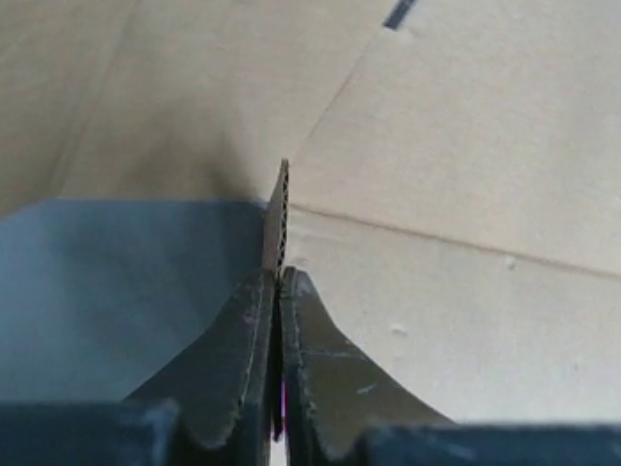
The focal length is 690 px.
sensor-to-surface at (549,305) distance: 25.1 centimetres
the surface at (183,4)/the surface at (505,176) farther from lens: The surface at (505,176)
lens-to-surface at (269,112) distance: 16.9 centimetres
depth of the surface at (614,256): 26.6 centimetres
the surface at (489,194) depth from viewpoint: 21.8 centimetres
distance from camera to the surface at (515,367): 24.3 centimetres
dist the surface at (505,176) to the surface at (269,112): 8.3 centimetres
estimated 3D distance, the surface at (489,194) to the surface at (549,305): 5.8 centimetres
